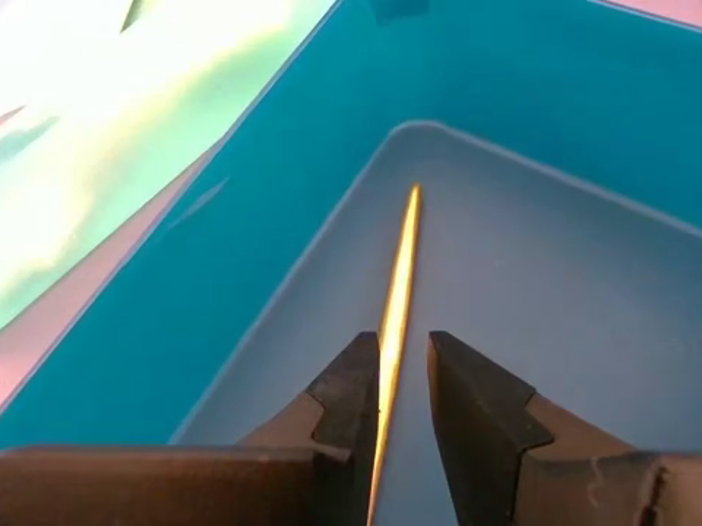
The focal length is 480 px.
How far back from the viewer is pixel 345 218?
7.11 inches

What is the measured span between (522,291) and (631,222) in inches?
1.85

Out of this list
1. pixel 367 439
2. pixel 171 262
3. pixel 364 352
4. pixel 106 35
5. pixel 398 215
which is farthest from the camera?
pixel 106 35

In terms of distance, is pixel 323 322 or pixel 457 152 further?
pixel 457 152

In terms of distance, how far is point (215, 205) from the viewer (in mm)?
130

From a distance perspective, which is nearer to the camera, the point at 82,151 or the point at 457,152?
the point at 457,152

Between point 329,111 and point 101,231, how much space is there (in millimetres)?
110

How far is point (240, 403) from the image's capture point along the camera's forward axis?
0.157 m

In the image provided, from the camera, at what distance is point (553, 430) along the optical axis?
0.062 metres

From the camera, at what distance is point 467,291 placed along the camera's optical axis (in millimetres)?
162

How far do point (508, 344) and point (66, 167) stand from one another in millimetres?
199

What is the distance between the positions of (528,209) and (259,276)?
0.099 metres

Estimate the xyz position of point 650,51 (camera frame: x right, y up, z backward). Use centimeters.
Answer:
(8.3, 5.9, -13.0)

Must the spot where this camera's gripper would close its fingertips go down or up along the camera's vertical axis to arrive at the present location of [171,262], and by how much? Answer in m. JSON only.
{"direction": "up", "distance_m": 0.020}

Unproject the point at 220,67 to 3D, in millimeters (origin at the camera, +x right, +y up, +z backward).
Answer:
(-61, 91, -221)

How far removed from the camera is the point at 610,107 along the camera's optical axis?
0.485 ft

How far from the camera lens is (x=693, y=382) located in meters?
0.139

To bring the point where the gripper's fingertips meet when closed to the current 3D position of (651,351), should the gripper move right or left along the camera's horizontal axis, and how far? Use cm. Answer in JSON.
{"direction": "right", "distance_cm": 8.2}

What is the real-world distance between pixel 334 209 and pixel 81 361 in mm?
101

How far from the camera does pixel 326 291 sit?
0.555 ft

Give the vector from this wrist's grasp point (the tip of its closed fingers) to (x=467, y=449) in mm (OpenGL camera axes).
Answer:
(8, -11, 32)

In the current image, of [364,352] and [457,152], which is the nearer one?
[364,352]

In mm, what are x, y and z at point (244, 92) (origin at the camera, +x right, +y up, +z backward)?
(-48, 76, -213)

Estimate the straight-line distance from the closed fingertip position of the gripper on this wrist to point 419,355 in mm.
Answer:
49

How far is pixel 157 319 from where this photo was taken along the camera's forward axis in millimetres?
128

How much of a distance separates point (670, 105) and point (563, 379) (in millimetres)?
88

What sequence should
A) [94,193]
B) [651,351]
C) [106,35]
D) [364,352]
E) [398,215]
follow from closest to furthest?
1. [364,352]
2. [651,351]
3. [398,215]
4. [94,193]
5. [106,35]
